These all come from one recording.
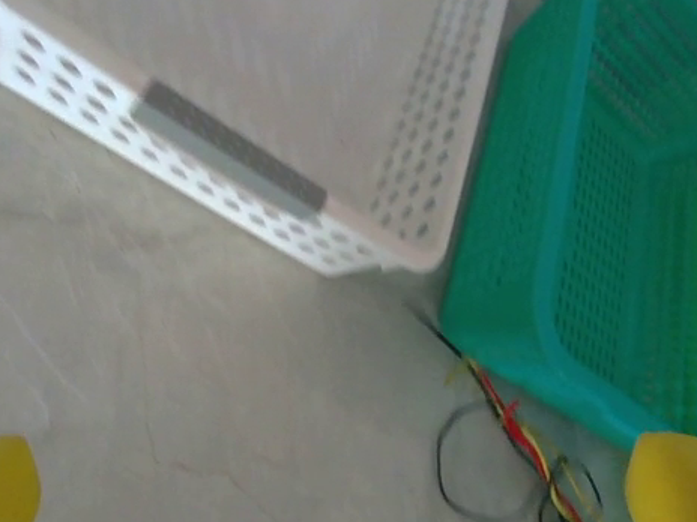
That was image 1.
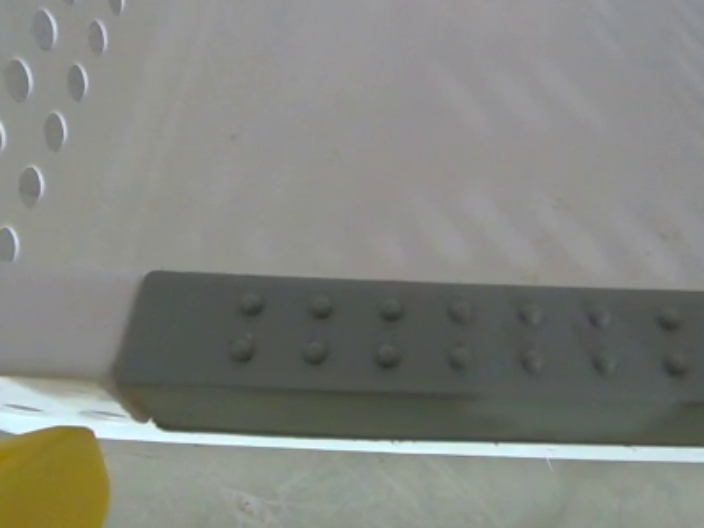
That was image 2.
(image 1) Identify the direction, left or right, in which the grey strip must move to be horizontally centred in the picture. Right
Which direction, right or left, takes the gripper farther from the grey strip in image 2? Left
